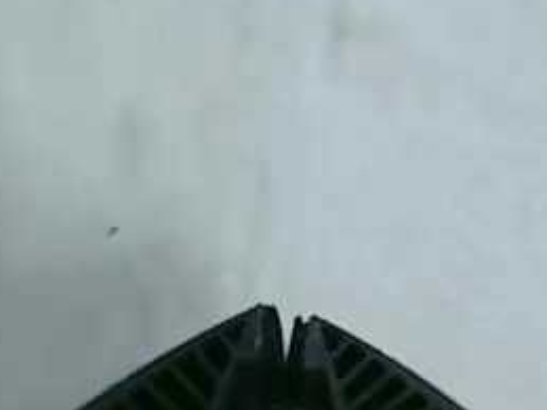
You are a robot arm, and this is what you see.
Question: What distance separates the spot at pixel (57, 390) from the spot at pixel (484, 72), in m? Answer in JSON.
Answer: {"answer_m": 0.085}

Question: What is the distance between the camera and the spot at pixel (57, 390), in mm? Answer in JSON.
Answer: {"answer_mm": 137}

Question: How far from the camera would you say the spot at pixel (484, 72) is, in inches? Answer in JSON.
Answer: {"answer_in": 6.3}

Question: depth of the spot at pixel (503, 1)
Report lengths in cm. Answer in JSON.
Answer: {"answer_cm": 16.1}

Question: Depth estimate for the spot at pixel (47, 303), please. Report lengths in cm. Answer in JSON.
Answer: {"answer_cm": 13.7}

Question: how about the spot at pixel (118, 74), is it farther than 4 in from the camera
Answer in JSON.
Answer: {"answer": true}

